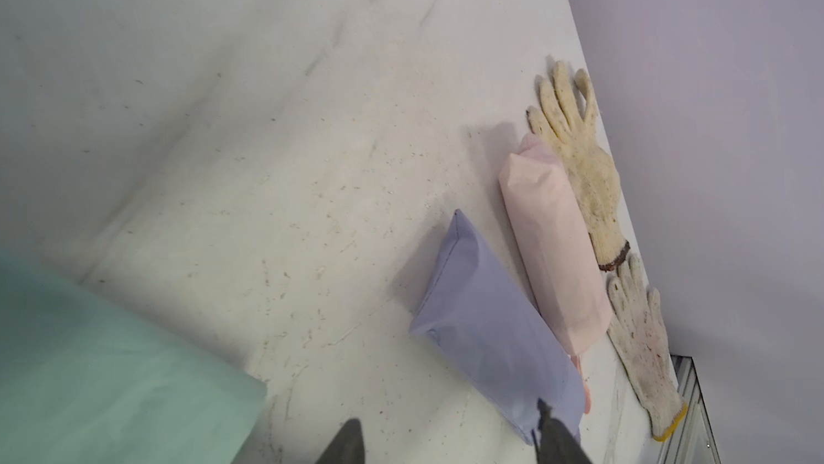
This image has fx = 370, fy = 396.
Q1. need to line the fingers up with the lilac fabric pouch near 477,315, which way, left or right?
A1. Right, as far as I can tell.

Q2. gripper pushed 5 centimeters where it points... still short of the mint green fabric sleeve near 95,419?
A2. No

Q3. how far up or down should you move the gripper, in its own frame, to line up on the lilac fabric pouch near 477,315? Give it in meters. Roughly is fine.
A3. For the arm to point straight at the lilac fabric pouch near 477,315, its up/down shift in the end effector's frame is 0.06 meters down.

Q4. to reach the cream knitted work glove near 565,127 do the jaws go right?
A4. Yes

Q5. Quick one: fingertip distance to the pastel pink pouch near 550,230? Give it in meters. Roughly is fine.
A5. 0.21 meters, roughly.

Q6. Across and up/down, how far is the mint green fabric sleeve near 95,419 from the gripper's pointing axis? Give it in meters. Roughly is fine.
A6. It's 0.12 meters to the left and 0.02 meters down.

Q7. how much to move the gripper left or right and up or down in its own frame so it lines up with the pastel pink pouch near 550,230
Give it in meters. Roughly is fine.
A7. To line the gripper up with the pastel pink pouch near 550,230 in its own frame, it should move 0.07 meters to the right and 0.04 meters down.

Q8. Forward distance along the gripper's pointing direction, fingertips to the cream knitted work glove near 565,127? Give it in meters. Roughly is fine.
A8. 0.33 meters from the fingertips.

